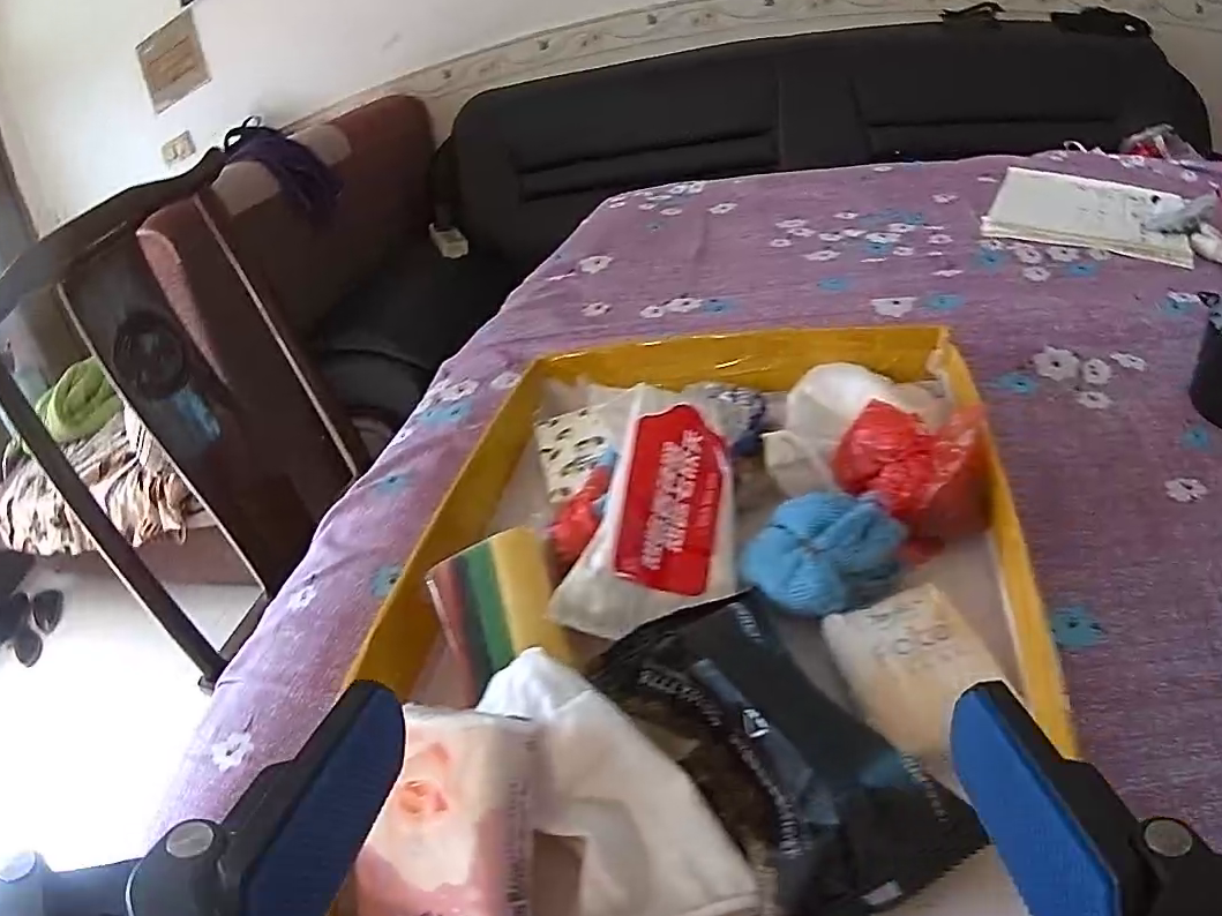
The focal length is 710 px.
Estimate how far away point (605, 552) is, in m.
0.26
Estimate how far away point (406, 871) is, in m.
0.17
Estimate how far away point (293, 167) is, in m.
1.20
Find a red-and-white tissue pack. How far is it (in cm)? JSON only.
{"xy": [666, 505], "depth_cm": 27.5}
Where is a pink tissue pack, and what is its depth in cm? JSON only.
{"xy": [444, 836], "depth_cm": 17.4}
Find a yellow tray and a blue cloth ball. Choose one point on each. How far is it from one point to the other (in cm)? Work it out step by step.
Yellow tray: pixel (1019, 586), depth ≈ 22.0 cm
Blue cloth ball: pixel (825, 552), depth ≈ 24.8 cm
Gap in the image plane ≈ 6.5 cm
Depth gap = 24.8 - 22.0 = 2.8 cm
Total distance = √(gap in the image plane² + depth gap²) = √(6.5² + 2.8²) = 7.1 cm
